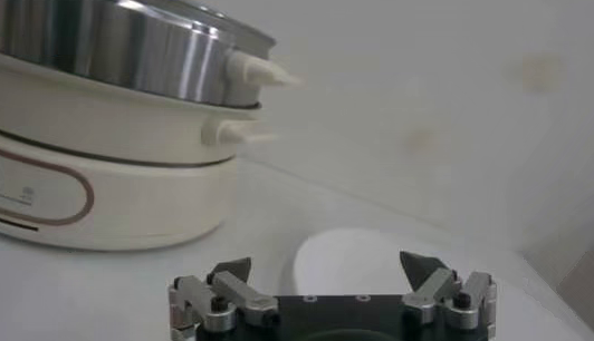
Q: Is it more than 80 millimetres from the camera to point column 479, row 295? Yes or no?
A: yes
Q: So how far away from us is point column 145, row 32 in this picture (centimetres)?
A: Estimated at 27 centimetres.
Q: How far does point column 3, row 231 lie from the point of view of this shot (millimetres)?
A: Its depth is about 301 millimetres.
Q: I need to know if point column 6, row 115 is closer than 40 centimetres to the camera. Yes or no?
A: yes
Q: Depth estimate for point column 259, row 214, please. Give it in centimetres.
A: Somewhere near 51 centimetres.
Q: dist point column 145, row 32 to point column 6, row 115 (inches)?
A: Approximately 5 inches.
